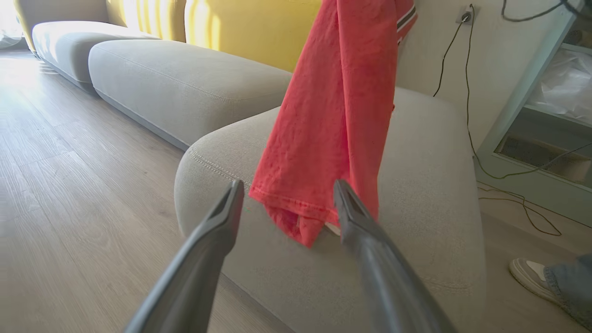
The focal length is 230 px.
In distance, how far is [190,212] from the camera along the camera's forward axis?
450 millimetres

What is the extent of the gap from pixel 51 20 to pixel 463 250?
3094mm

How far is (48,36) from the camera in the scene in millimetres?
1480

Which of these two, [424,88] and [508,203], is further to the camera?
[424,88]

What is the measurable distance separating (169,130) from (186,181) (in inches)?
23.35

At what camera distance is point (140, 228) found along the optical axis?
2.181 ft

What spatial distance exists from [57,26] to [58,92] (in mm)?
583

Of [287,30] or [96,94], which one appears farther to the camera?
[96,94]

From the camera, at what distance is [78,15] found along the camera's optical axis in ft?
6.30

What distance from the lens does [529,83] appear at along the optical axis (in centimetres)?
101.5

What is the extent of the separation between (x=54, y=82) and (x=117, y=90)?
107.6 cm

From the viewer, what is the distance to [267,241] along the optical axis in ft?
1.17

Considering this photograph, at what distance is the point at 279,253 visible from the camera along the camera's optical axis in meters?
0.35

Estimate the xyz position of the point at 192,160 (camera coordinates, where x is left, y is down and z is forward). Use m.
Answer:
(0.197, 0.001, 0.436)

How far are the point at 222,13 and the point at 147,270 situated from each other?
1364 millimetres

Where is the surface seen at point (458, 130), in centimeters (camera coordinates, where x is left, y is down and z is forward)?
(-55.3, -9.9, 74.7)

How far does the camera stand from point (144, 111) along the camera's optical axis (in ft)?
3.22

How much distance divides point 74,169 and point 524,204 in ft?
6.72

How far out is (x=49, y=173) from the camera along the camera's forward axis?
0.80 metres

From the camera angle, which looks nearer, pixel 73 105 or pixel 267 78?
pixel 267 78

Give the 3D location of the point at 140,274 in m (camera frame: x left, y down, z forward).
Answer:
(0.386, 0.286, 0.553)

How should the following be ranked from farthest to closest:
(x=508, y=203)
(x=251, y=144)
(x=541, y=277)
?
(x=508, y=203)
(x=541, y=277)
(x=251, y=144)

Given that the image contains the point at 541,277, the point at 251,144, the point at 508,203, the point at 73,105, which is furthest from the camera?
the point at 73,105
